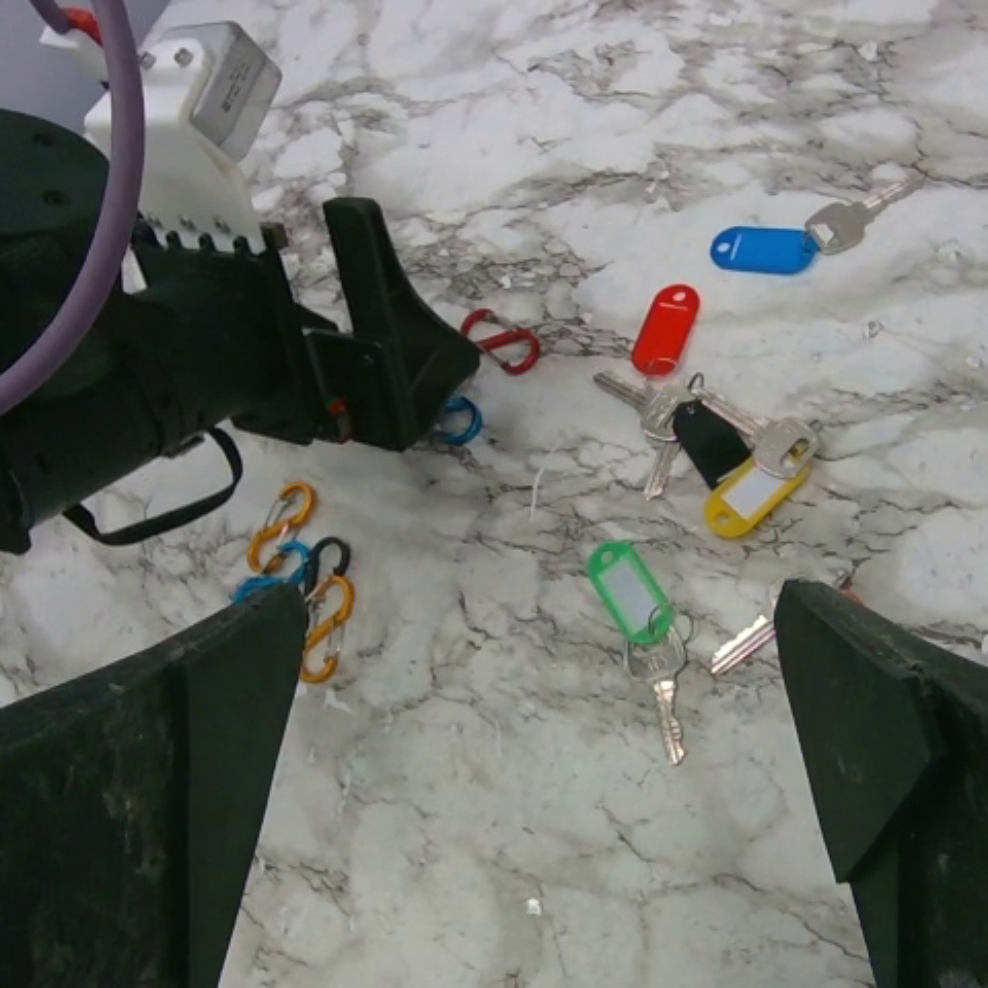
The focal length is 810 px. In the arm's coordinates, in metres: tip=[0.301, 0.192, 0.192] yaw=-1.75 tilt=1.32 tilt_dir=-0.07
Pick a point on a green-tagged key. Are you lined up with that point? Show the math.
Green-tagged key: pixel (624, 585)
Where the gripper would land if lowered straight down: (737, 725)
Offset right in the picture ≈ -0.041 m
Offset up in the picture ≈ 0.059 m
Picture right, in the arm's axes = (cos(yaw), sin(yaw)) = (cos(-1.75), sin(-1.75)) = (-0.178, -0.984)
Picture up, in the arm's axes = (-sin(yaw), cos(yaw)) = (0.984, -0.178)
Move = offset right × picture right + offset up × picture up = -0.041 × (-0.178, -0.984) + 0.059 × (0.984, -0.178) = (0.065, 0.030) m
New position = tip + move = (0.301, 0.192) + (0.065, 0.030) = (0.366, 0.222) m
Length of the move = √(0.065² + 0.030²) = 0.072 m
Lined up (within 0.02 m)? 0.072 ≥ 0.02, so no
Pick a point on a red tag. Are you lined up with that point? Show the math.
Red tag: pixel (657, 355)
Where the gripper would land if lowered straight down: (737, 725)
Offset right in the picture ≈ -0.019 m
Offset up in the picture ≈ 0.160 m
Picture right, in the arm's axes = (cos(yaw), sin(yaw)) = (cos(-1.75), sin(-1.75)) = (-0.178, -0.984)
Picture up, in the arm's axes = (-sin(yaw), cos(yaw)) = (0.984, -0.178)
Move = offset right × picture right + offset up × picture up = -0.019 × (-0.178, -0.984) + 0.160 × (0.984, -0.178) = (0.161, -0.010) m
New position = tip + move = (0.301, 0.192) + (0.161, -0.010) = (0.462, 0.182) m
Length of the move = √(0.161² + (-0.010)²) = 0.161 m
Lined up (within 0.02 m)? 0.161 ≥ 0.02, so no
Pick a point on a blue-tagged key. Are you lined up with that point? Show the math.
Blue-tagged key: pixel (744, 248)
Where the gripper would land if lowered straight down: (737, 725)
Offset right in the picture ≈ 0.024 m
Offset up in the picture ≈ 0.208 m
Picture right, in the arm's axes = (cos(yaw), sin(yaw)) = (cos(-1.75), sin(-1.75)) = (-0.178, -0.984)
Picture up, in the arm's axes = (-sin(yaw), cos(yaw)) = (0.984, -0.178)
Move = offset right × picture right + offset up × picture up = 0.024 × (-0.178, -0.984) + 0.208 × (0.984, -0.178) = (0.200, -0.061) m
New position = tip + move = (0.301, 0.192) + (0.200, -0.061) = (0.501, 0.131) m
Length of the move = √(0.200² + (-0.061)²) = 0.209 m
Lined up (within 0.02 m)? 0.209 ≥ 0.02, so no
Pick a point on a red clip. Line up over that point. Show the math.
Red clip: pixel (515, 334)
Where the gripper would land if lowered straight down: (737, 725)
Offset right in the picture ≈ -0.091 m
Offset up in the picture ≈ 0.192 m
Picture right, in the arm's axes = (cos(yaw), sin(yaw)) = (cos(-1.75), sin(-1.75)) = (-0.178, -0.984)
Picture up, in the arm's axes = (-sin(yaw), cos(yaw)) = (0.984, -0.178)
Move = offset right × picture right + offset up × picture up = -0.091 × (-0.178, -0.984) + 0.192 × (0.984, -0.178) = (0.205, 0.055) m
New position = tip + move = (0.301, 0.192) + (0.205, 0.055) = (0.506, 0.247) m
Length of the move = √(0.205² + 0.055²) = 0.212 m
Lined up before the move (within 0.02 m)? 0.212 ≥ 0.02, so no
